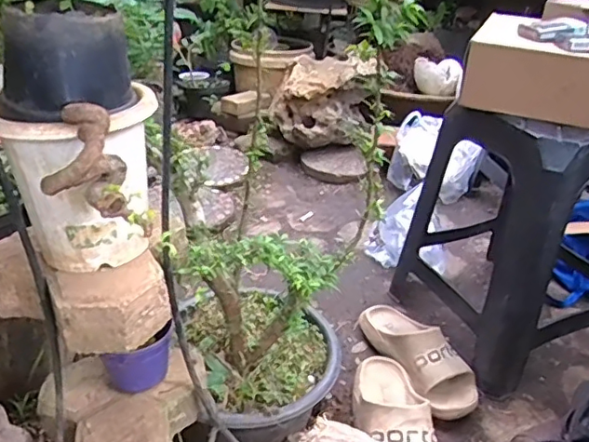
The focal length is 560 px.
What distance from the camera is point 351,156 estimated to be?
68.33 inches

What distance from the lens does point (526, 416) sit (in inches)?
37.25

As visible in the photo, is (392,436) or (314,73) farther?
(314,73)

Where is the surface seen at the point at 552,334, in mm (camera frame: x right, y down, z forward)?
(451, 199, 975)

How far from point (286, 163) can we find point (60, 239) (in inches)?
51.94

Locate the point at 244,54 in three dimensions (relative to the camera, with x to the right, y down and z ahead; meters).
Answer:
(-0.203, -0.675, 2.299)

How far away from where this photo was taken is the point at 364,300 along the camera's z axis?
1229mm

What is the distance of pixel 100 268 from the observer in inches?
22.12

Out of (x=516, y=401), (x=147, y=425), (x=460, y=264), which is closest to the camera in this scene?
(x=147, y=425)

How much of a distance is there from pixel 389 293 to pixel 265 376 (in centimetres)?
47.7

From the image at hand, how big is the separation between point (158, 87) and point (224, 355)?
1401 millimetres

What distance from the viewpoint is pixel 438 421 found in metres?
0.91

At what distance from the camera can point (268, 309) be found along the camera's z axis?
97.2 centimetres

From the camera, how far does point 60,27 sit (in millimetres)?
453

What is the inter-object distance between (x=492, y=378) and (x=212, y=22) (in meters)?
2.05

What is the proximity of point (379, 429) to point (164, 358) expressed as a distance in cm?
33.6

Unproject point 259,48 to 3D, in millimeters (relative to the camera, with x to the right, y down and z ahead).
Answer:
(-141, -691, 2274)

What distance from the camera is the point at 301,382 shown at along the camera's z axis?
84.4 centimetres

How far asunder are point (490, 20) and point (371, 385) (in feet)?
2.31

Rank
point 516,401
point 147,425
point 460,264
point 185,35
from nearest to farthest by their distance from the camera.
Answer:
point 147,425 → point 516,401 → point 460,264 → point 185,35

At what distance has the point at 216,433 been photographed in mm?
731

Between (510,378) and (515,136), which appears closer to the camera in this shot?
(515,136)

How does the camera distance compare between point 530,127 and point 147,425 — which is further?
point 530,127
